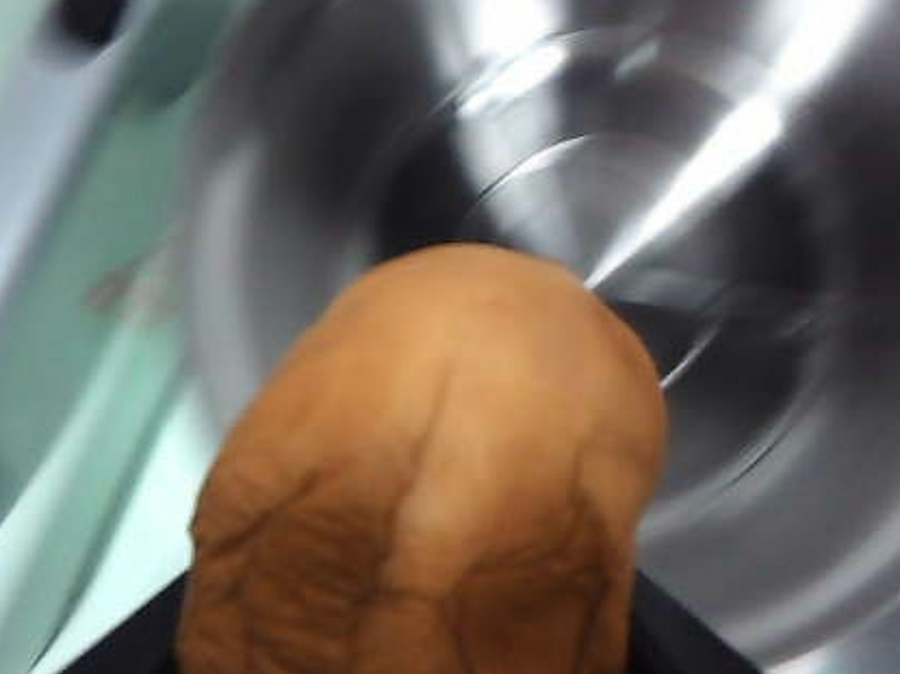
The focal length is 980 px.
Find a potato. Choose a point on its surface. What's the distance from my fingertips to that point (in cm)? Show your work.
Where the fingertips would meet: pixel (400, 589), depth ≈ 12.3 cm
Potato: pixel (421, 575), depth ≈ 8.3 cm
Ahead = object depth − fingertip depth = 8.3 − 12.3 = -4.0 cm
Right of the fingertips ≈ 0.1 cm
Down from the fingertips ≈ -1.1 cm
Straight-line distance = √(ahead² + right² + down²) = √((-4.0)² + 0.1² + (-1.1)²) = 4.1 cm
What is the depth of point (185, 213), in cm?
17.3
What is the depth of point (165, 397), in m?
0.263
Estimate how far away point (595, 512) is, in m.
0.090
